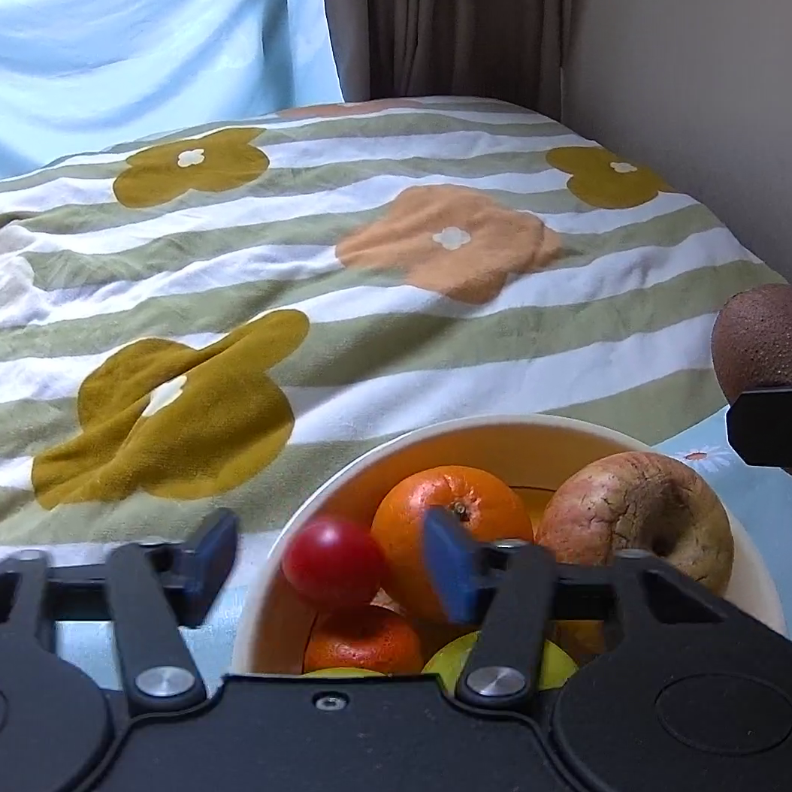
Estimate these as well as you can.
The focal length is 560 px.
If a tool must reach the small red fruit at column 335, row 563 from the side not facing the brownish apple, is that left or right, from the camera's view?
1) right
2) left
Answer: 2
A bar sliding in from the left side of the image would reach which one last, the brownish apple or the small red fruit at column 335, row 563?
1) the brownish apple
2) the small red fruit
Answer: 1
